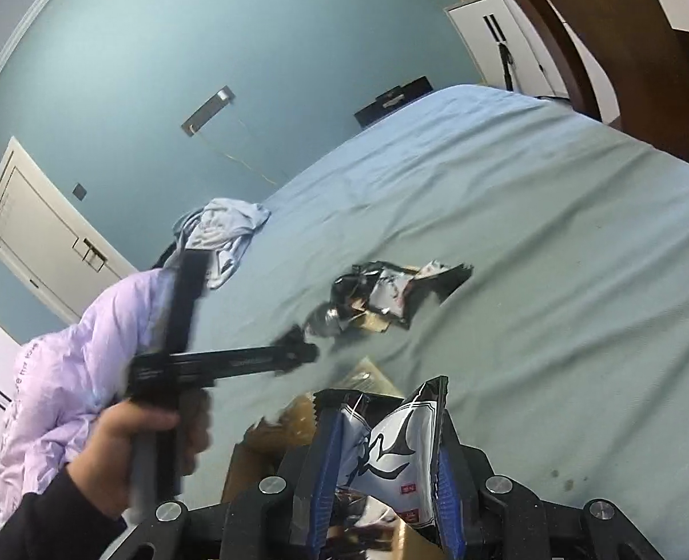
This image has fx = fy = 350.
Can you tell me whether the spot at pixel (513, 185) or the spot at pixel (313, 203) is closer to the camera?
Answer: The spot at pixel (513, 185).
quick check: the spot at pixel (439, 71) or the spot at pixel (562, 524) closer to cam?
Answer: The spot at pixel (562, 524).
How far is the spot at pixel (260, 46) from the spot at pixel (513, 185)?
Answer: 172.5 centimetres.
